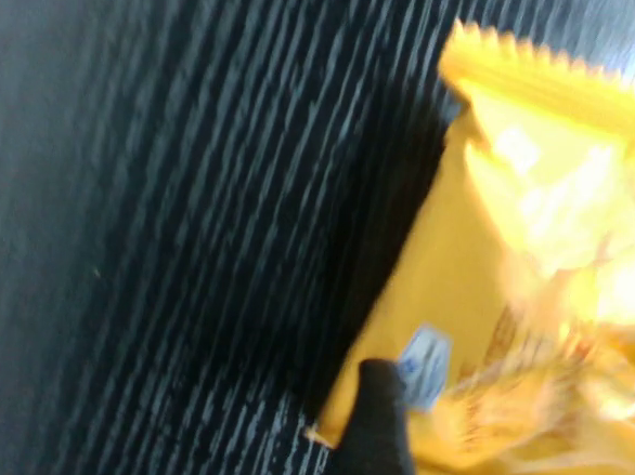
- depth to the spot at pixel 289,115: 14 cm.
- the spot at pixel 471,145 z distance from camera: 12 cm.
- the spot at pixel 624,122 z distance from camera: 12 cm.
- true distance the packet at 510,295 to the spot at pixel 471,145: 3 cm.
